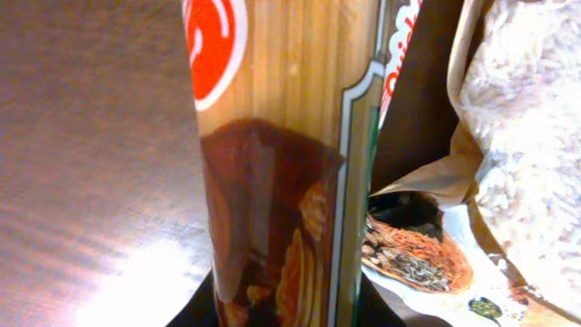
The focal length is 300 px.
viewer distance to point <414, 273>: 0.099m
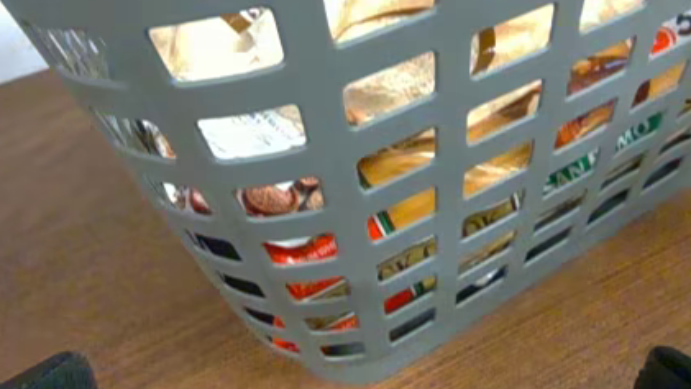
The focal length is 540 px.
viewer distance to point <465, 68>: 0.125m
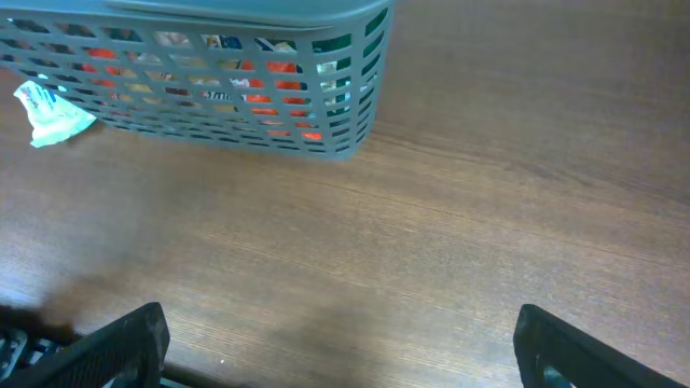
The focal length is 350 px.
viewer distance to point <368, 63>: 0.255m
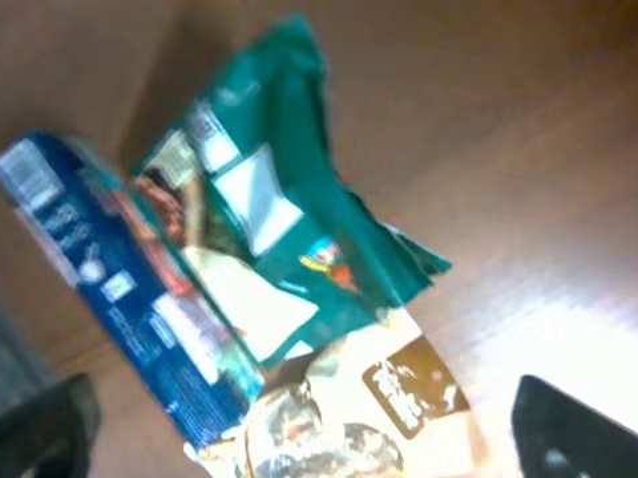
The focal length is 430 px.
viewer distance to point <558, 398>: 0.080m
